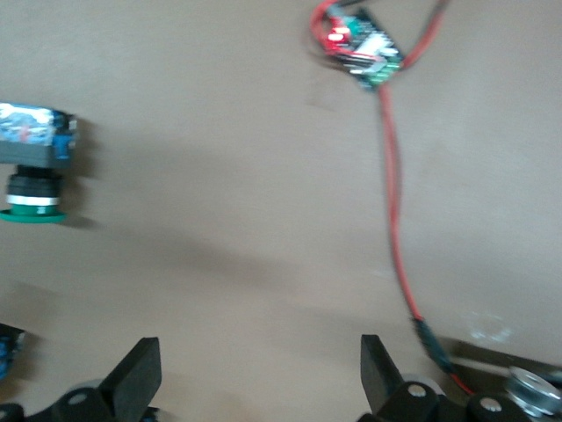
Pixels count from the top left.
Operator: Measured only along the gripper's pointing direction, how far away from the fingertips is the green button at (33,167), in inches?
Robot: 2.8
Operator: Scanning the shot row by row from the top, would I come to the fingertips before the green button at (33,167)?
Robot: no
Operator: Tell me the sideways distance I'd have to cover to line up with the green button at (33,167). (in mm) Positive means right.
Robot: -159
